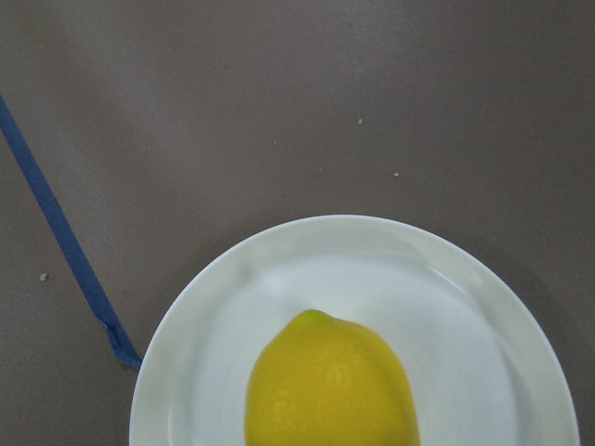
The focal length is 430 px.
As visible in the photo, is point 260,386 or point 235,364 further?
point 235,364

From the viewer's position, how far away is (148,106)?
9.12 inches

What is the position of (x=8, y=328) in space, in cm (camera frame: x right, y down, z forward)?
(-14.8, 5.3, 22.1)

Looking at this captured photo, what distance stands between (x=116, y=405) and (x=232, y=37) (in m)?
0.198

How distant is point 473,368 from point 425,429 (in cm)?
3.4

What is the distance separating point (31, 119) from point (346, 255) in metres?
0.188

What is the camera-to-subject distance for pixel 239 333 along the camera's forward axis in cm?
20.1

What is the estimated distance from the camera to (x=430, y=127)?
0.705 ft

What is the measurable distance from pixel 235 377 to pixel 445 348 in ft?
0.315

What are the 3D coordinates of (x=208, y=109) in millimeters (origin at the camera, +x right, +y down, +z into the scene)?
(-47, -61, 228)

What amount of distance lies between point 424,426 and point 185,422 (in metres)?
0.107

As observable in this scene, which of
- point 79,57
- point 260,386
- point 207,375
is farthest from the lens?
point 79,57

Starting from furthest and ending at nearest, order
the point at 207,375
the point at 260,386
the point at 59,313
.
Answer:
the point at 59,313, the point at 207,375, the point at 260,386

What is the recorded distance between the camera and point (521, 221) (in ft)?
0.668

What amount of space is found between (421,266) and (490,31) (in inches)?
5.02

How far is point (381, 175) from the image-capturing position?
21.4 centimetres

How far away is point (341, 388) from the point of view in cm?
14.1

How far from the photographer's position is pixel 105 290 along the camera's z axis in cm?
21.8

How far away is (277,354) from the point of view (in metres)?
0.154

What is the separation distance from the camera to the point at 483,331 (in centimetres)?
18.9

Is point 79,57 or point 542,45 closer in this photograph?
point 542,45

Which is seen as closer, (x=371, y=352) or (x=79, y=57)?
(x=371, y=352)

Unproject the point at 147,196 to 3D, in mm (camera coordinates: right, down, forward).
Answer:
(-78, -15, 224)
